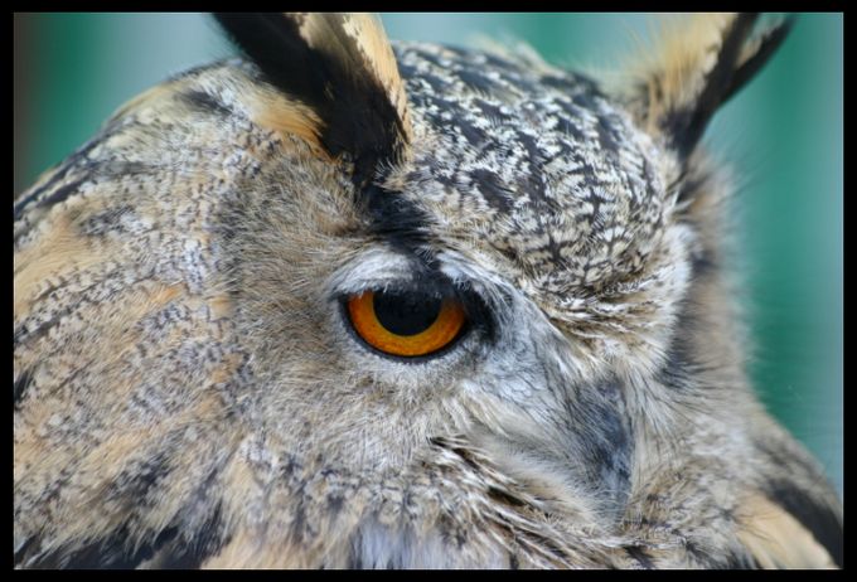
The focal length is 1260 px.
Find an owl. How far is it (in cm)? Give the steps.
Location: (398, 316)
Endpoints: (14, 316), (739, 316)
Span in pixels = 739 − 14 = 725 px
Physical span ≈ 15.5 cm
Depth = focal length × physical span / span in pixels = 1260 × 15.5 / 725 = 26.9 cm
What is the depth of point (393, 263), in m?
0.264
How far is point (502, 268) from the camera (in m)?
0.264
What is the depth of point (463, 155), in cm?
26.6
